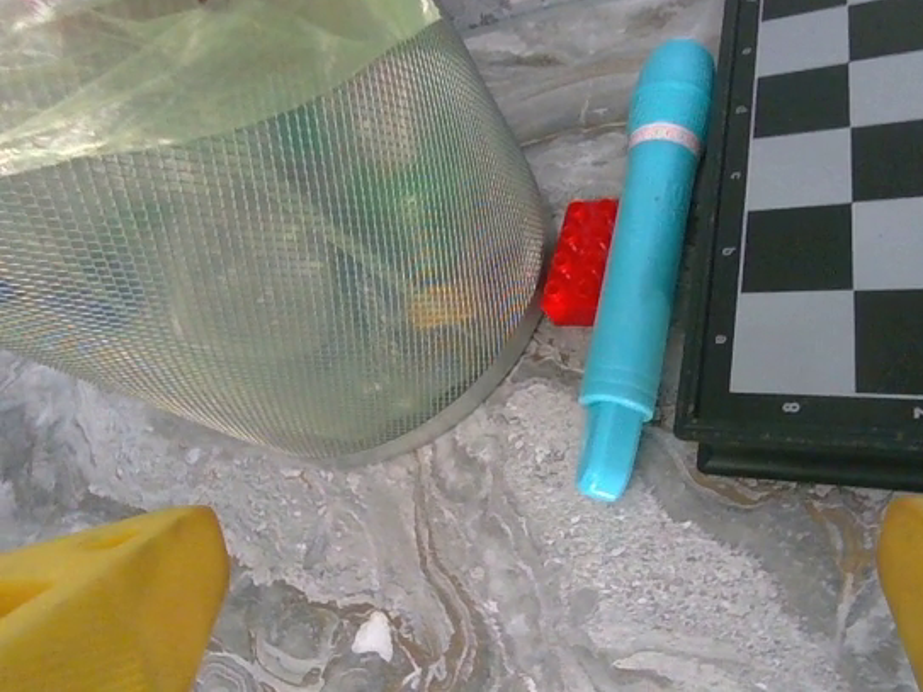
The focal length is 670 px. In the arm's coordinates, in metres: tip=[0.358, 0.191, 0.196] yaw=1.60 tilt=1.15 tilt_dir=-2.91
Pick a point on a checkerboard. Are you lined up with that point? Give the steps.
Checkerboard: pixel (918, 165)
Where the gripper would land if lowered vertically: (771, 683)
Error right in the image ≈ 0.099 m
Error up in the image ≈ 0.159 m
Image right, in the arm's axes = (cos(yaw), sin(yaw)) = (cos(1.60), sin(1.60)) = (-0.029, 1.000)
Image up, in the arm's axes = (-sin(yaw), cos(yaw)) = (-1.000, -0.029)
Move = error right · image right + error up · image up = 0.099 · (-0.029, 1.000) + 0.159 · (-1.000, -0.029) = (-0.162, 0.094) m
Target = tip + move = (0.358, 0.191) + (-0.162, 0.094) = (0.196, 0.285) m
Length of the move = √((-0.162)² + 0.094²) = 0.187 m
Lined up (within 0.02 m)? 0.187 ≥ 0.02, so no
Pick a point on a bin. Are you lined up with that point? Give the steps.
Bin: pixel (255, 267)
Where the gripper would land if lowered vertically: (771, 683)
Error right in the image ≈ -0.114 m
Error up in the image ≈ 0.108 m
Image right, in the arm's axes = (cos(yaw), sin(yaw)) = (cos(1.60), sin(1.60)) = (-0.029, 1.000)
Image up, in the arm's axes = (-sin(yaw), cos(yaw)) = (-1.000, -0.029)
Move = error right · image right + error up · image up = -0.114 · (-0.029, 1.000) + 0.108 · (-1.000, -0.029) = (-0.105, -0.117) m
Target = tip + move = (0.358, 0.191) + (-0.105, -0.117) = (0.253, 0.074) m
Length of the move = √((-0.105)² + (-0.117)²) = 0.157 m
Lined up (within 0.02 m)? 0.157 ≥ 0.02, so no
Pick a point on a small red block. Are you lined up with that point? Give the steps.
Small red block: pixel (583, 262)
Where the gripper would land if lowered vertically: (771, 683)
Error right in the image ≈ -0.046 m
Error up in the image ≈ 0.176 m
Image right, in the arm's axes = (cos(yaw), sin(yaw)) = (cos(1.60), sin(1.60)) = (-0.029, 1.000)
Image up, in the arm's axes = (-sin(yaw), cos(yaw)) = (-1.000, -0.029)
Move = error right · image right + error up · image up = -0.046 · (-0.029, 1.000) + 0.176 · (-1.000, -0.029) = (-0.175, -0.051) m
Target = tip + move = (0.358, 0.191) + (-0.175, -0.051) = (0.183, 0.140) m
Length of the move = √((-0.175)² + (-0.051)²) = 0.182 m
Lined up (within 0.02 m)? 0.182 ≥ 0.02, so no
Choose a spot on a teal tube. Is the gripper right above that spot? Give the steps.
Teal tube: pixel (646, 250)
Where the gripper would land if lowered vertically: (771, 683)
Error right in the image ≈ -0.011 m
Error up in the image ≈ 0.162 m
Image right, in the arm's axes = (cos(yaw), sin(yaw)) = (cos(1.60), sin(1.60)) = (-0.029, 1.000)
Image up, in the arm's axes = (-sin(yaw), cos(yaw)) = (-1.000, -0.029)
Move = error right · image right + error up · image up = -0.011 · (-0.029, 1.000) + 0.162 · (-1.000, -0.029) = (-0.162, -0.016) m
Target = tip + move = (0.358, 0.191) + (-0.162, -0.016) = (0.196, 0.175) m
Length of the move = √((-0.162)² + (-0.016)²) = 0.163 m
Lined up (within 0.02 m)? 0.163 ≥ 0.02, so no
